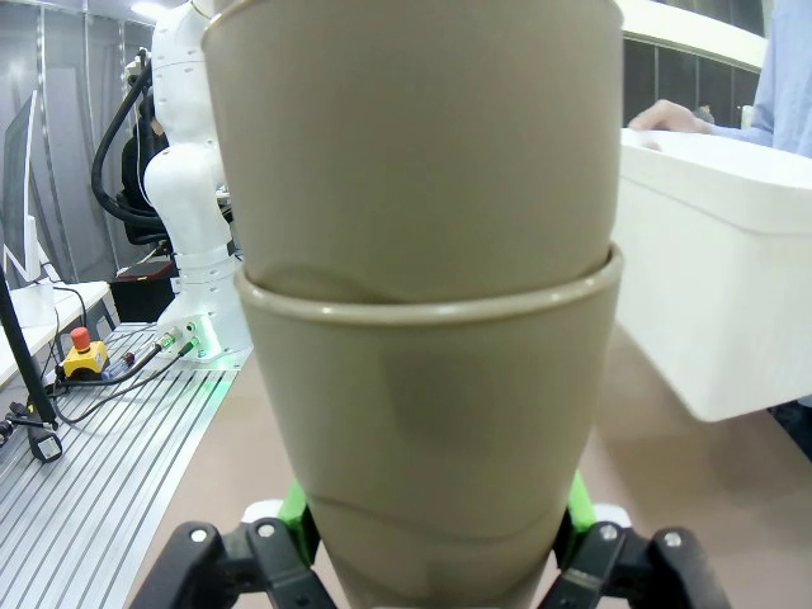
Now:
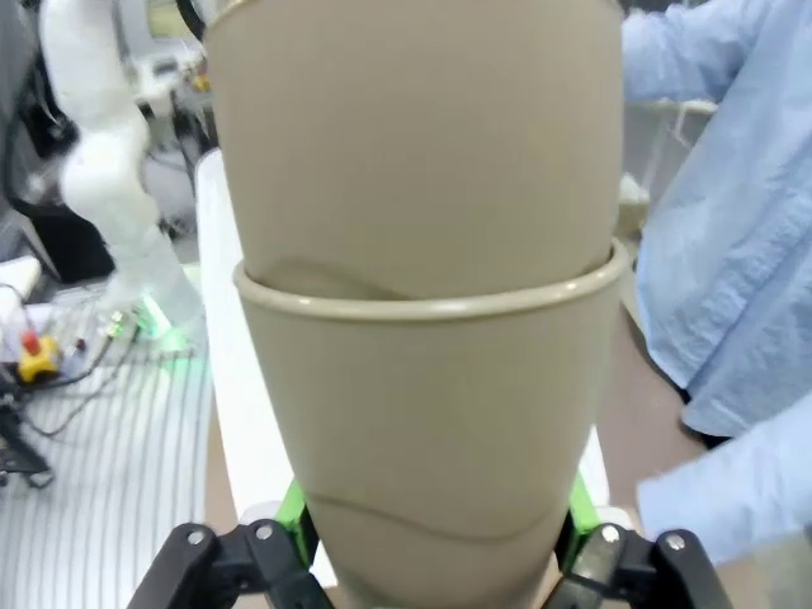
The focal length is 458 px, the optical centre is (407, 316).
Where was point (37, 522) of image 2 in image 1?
[27, 489]
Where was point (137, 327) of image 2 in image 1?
[188, 345]
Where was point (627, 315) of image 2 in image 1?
hidden
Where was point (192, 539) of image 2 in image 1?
on the gripper
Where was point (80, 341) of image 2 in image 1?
[130, 355]
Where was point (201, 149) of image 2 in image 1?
hidden
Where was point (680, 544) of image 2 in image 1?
on the gripper
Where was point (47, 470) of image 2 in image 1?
[51, 422]
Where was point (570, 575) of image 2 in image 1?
on the gripper
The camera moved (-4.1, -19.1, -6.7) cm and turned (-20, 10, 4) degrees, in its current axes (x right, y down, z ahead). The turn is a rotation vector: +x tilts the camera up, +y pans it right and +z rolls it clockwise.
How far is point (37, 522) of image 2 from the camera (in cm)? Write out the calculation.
Same point in image 1: (27, 489)
Lens distortion: too large to triangulate
Depth by eye ~ 50.7 cm
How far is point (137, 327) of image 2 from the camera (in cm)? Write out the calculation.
Same point in image 1: (188, 345)
Lens distortion: too large to triangulate
Depth by eye ~ 73.6 cm
